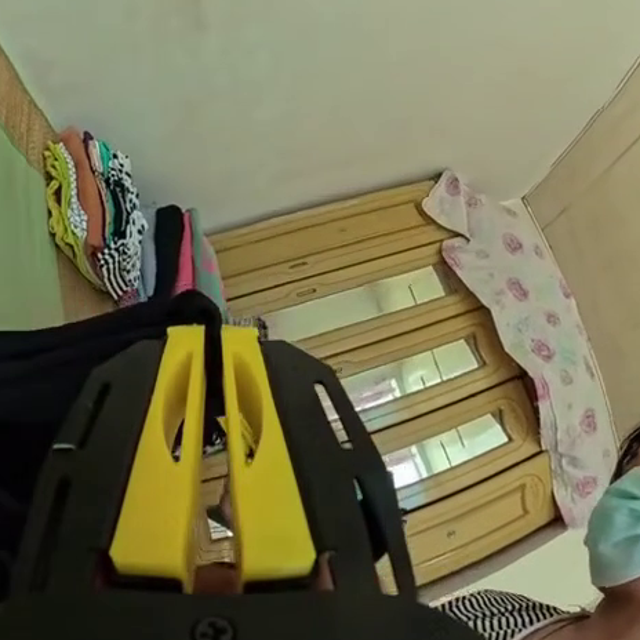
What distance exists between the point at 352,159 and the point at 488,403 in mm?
1312

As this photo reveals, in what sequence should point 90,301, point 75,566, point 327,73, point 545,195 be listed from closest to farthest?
1. point 75,566
2. point 90,301
3. point 327,73
4. point 545,195

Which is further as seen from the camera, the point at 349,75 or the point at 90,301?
the point at 349,75

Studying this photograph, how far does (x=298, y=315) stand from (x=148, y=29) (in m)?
1.29

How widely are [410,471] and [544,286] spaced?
122.2 cm

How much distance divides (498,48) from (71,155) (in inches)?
63.71

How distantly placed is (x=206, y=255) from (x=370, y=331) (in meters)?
0.85

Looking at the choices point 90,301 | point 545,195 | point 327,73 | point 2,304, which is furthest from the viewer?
point 545,195

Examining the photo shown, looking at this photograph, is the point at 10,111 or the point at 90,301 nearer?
the point at 10,111

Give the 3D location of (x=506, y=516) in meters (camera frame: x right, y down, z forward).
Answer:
(0.965, 0.912, 1.691)

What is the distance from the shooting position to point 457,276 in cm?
197.2

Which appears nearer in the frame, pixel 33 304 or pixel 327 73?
pixel 33 304

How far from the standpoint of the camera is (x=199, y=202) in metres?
1.58

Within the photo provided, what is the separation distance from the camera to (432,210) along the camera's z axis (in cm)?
200.8

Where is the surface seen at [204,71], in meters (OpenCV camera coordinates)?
(-0.296, -0.745, 0.989)

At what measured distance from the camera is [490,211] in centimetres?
209.1

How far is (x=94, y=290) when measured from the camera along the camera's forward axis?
3.267 feet

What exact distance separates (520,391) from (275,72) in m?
1.79

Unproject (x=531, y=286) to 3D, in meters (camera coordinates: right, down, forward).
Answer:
(1.146, -0.187, 1.985)

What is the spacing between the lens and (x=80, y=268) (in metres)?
0.89

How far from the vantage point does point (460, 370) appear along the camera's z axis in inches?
74.46

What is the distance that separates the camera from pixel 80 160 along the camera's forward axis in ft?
2.79

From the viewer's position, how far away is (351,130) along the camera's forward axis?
60.42 inches
